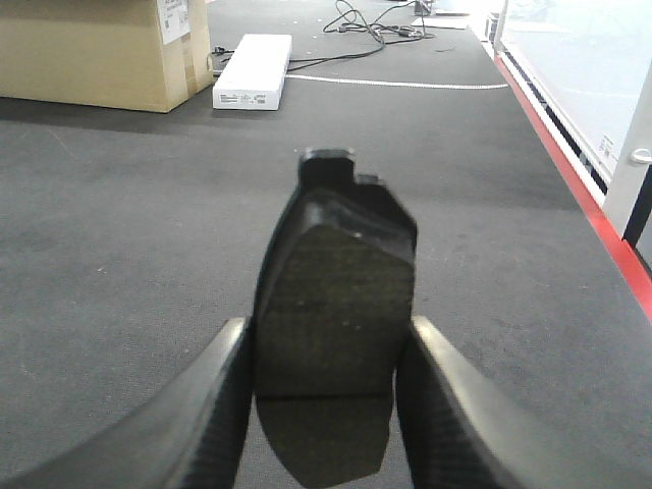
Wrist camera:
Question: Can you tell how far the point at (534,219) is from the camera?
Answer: roughly 71.2 cm

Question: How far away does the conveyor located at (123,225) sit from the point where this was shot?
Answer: roughly 67.5 cm

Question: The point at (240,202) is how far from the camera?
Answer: roughly 73.8 cm

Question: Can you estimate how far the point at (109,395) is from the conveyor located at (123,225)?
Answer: roughly 29.2 cm

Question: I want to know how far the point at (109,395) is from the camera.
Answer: roughly 43.6 cm

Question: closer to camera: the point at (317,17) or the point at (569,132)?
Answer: the point at (569,132)

